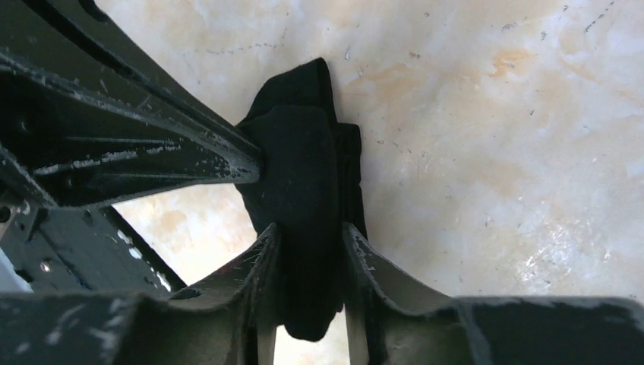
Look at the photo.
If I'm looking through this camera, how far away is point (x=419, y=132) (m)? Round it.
Approx. 0.15 m.

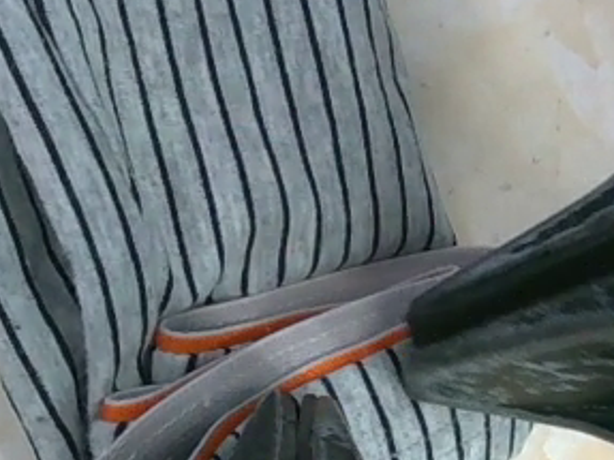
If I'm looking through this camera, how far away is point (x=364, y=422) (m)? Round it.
Approx. 0.16 m.

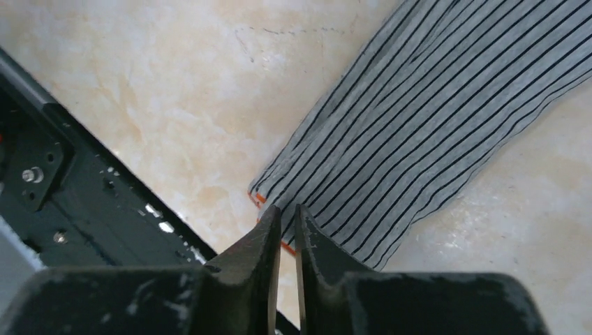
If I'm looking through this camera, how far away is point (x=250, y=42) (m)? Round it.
Approx. 0.19 m.

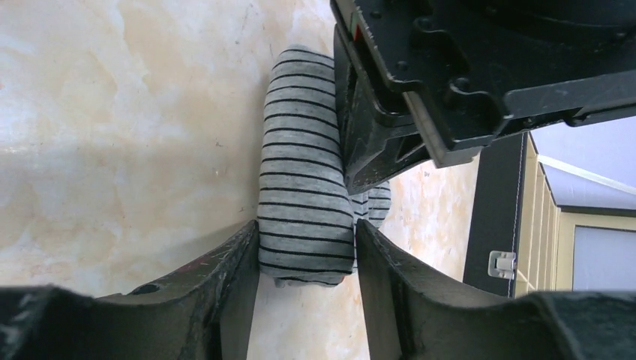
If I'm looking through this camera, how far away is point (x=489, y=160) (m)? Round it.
Approx. 0.39 m.

